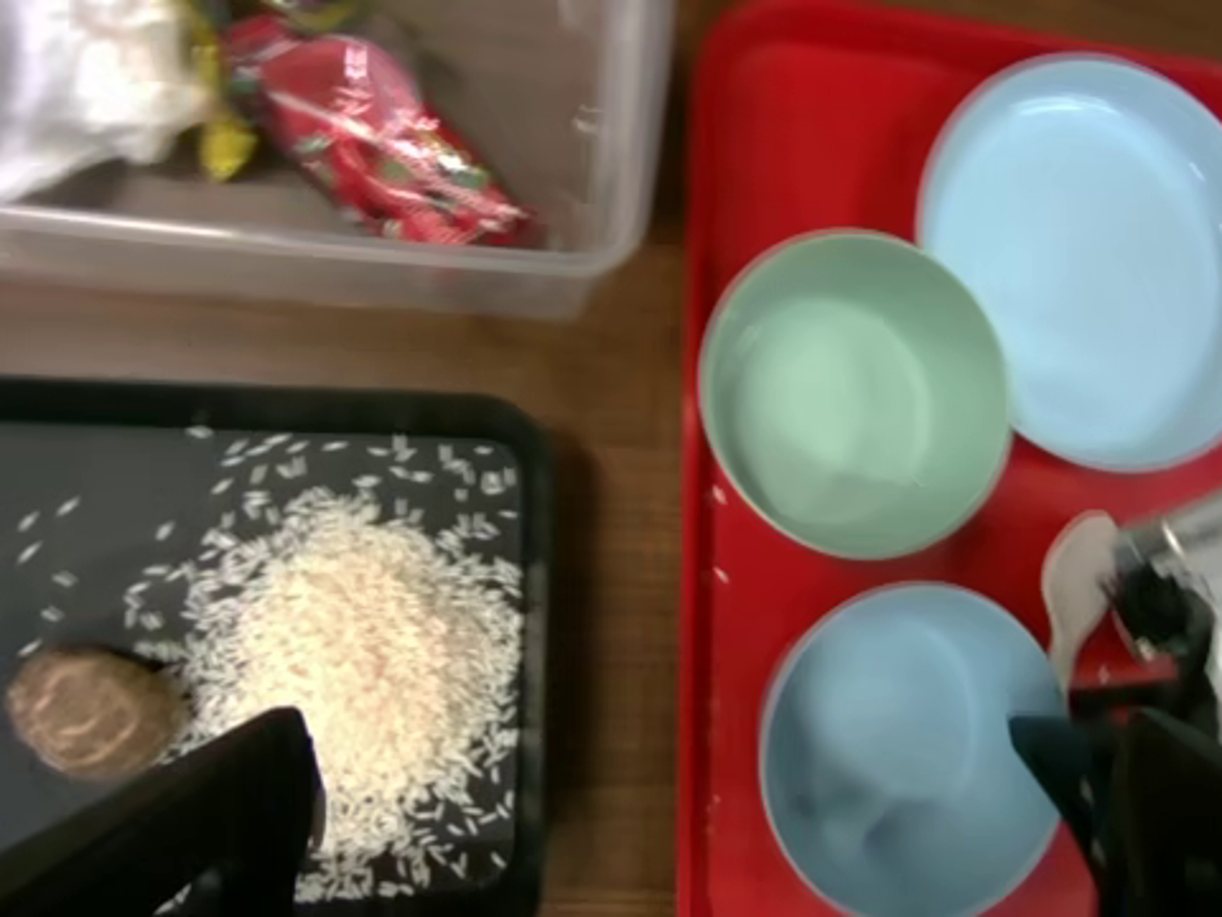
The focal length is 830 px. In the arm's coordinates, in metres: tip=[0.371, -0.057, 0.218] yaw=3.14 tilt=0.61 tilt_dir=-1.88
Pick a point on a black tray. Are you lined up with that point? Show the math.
Black tray: at (21, 444)
Where the gripper would land if lowered vertically: (596, 619)
Gap right in the picture ≈ -0.197 m
Gap up in the picture ≈ 0.059 m
Picture right, in the arm's axes = (cos(yaw), sin(yaw)) = (cos(3.14), sin(3.14)) = (-1.000, 0.002)
Picture up, in the arm's axes = (-sin(yaw), cos(yaw)) = (-0.002, -1.000)
Move = gap right × picture right + gap up × picture up = -0.197 × (-1.000, 0.002) + 0.059 × (-0.002, -1.000) = (0.197, -0.059) m
Goal = tip + move = (0.371, -0.057) + (0.197, -0.059) = (0.568, -0.116) m
Distance to move = √(0.197² + (-0.059)²) = 0.206 m
Lined up (within 0.02 m)? 0.206 ≥ 0.02, so no
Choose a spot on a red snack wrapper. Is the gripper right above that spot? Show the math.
Red snack wrapper: at (327, 90)
Where the gripper would land if lowered vertically: (596, 619)
Gap right in the picture ≈ -0.098 m
Gap up in the picture ≈ 0.180 m
Picture right, in the arm's axes = (cos(yaw), sin(yaw)) = (cos(3.14), sin(3.14)) = (-1.000, 0.002)
Picture up, in the arm's axes = (-sin(yaw), cos(yaw)) = (-0.002, -1.000)
Move = gap right × picture right + gap up × picture up = -0.098 × (-1.000, 0.002) + 0.180 × (-0.002, -1.000) = (0.098, -0.180) m
Goal = tip + move = (0.371, -0.057) + (0.098, -0.180) = (0.469, -0.237) m
Distance to move = √(0.098² + (-0.180)²) = 0.205 m
Lined up (within 0.02 m)? 0.205 ≥ 0.02, so no
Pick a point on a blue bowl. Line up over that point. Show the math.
Blue bowl: at (910, 811)
Where the gripper would land if lowered vertically: (596, 619)
Gap right in the picture ≈ 0.126 m
Gap up in the picture ≈ -0.076 m
Picture right, in the arm's axes = (cos(yaw), sin(yaw)) = (cos(3.14), sin(3.14)) = (-1.000, 0.002)
Picture up, in the arm's axes = (-sin(yaw), cos(yaw)) = (-0.002, -1.000)
Move = gap right × picture right + gap up × picture up = 0.126 × (-1.000, 0.002) + (-0.076) × (-0.002, -1.000) = (-0.126, 0.076) m
Goal = tip + move = (0.371, -0.057) + (-0.126, 0.076) = (0.245, 0.019) m
Distance to move = √((-0.126)² + 0.076²) = 0.147 m
Lined up already (within 0.02 m)? 0.147 ≥ 0.02, so no
